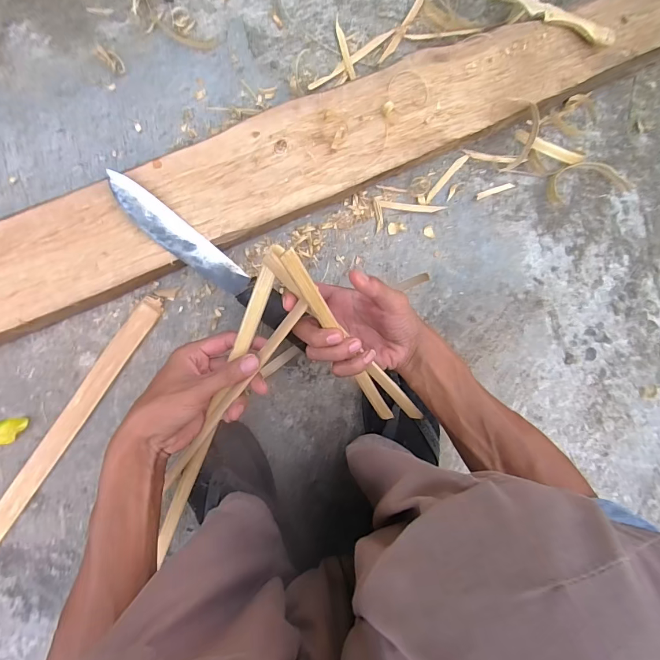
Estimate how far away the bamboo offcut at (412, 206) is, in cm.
52.6
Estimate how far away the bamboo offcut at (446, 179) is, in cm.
53.8
